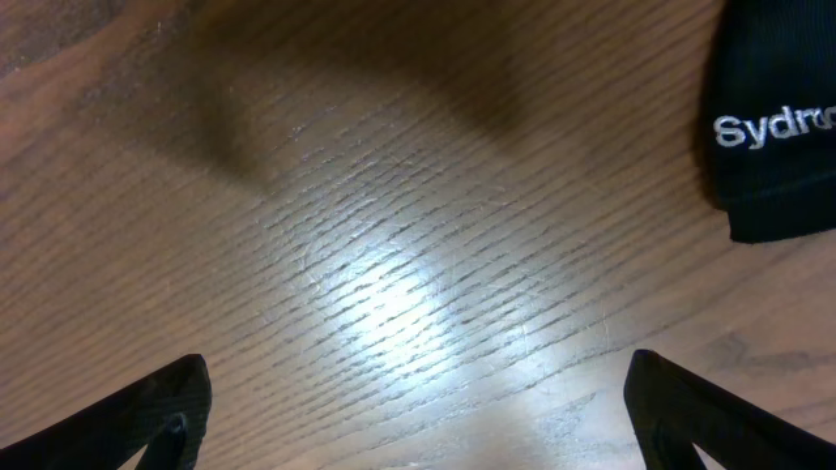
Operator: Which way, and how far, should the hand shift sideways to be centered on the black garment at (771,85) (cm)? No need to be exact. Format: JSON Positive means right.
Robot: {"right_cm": 10}
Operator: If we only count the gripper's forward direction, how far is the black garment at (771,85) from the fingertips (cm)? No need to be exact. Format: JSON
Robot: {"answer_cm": 5}
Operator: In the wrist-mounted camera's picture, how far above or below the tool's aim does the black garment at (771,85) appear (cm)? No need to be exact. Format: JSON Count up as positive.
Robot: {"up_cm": 6}
